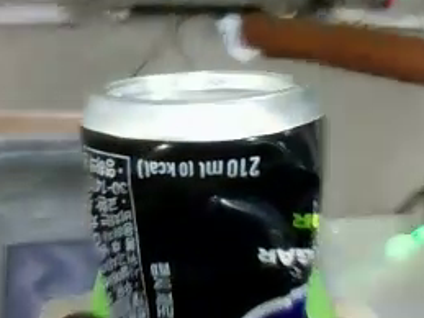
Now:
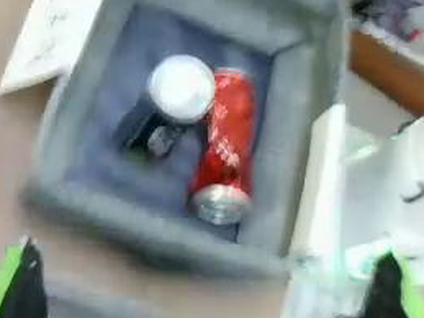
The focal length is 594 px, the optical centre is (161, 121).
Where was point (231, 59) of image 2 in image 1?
hidden
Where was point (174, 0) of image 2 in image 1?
[54, 226]
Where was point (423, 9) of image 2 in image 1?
out of view
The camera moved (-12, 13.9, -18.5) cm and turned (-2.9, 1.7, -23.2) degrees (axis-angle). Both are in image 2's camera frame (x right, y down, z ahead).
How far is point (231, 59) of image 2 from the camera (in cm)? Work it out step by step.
In image 1: hidden, so can't triangulate
Depth ~ 60.7 cm
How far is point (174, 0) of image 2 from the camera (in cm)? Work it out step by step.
In image 1: (54, 226)
Lens distortion: small
Corrected for the turn = (54, 226) rotated by (2.9, -1.7, 23.2) degrees = (10, 143)
Disparity in x = 10 - 174 = -164 px
Pixels from centre = 10 - 161 = -151 px
Depth = (focal length * move right - pixels from centre * move ahead) / disparity = (594 * (-12) - (-151) * (-18.5)) / (-164) = (-7128 - 2793.5) / (-164) = -9921.5 / (-164) = 60.5 cm
